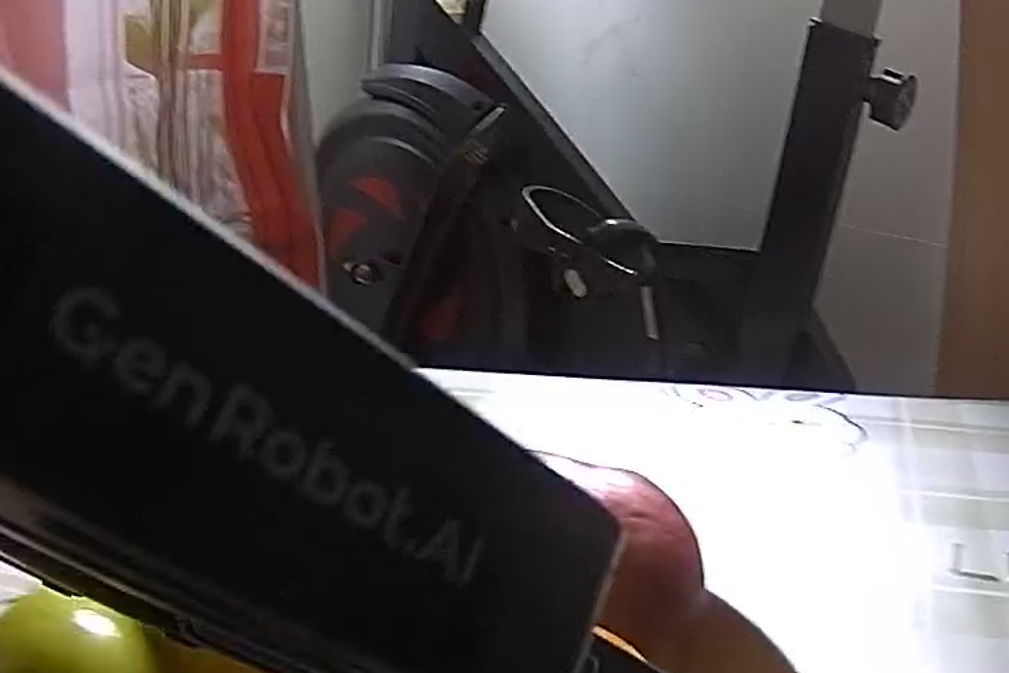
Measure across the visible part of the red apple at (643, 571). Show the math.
True span ≈ 4.1 cm
Edges: (608, 467), (674, 659)
Apparent span = √((674 − 608)² + (659 − 467)²) = 203 px
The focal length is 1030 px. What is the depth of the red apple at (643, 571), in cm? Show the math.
Distance = focal length × true span / apparent span = 1030 × 4.1 / 203 = 20.8 cm
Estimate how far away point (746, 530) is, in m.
0.31
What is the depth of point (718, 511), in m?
0.32
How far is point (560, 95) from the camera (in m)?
1.40
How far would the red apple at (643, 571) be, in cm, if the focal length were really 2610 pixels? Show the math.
Distance = focal length × true span / apparent span = 2610 × 4.1 / 203 = 52.7 cm
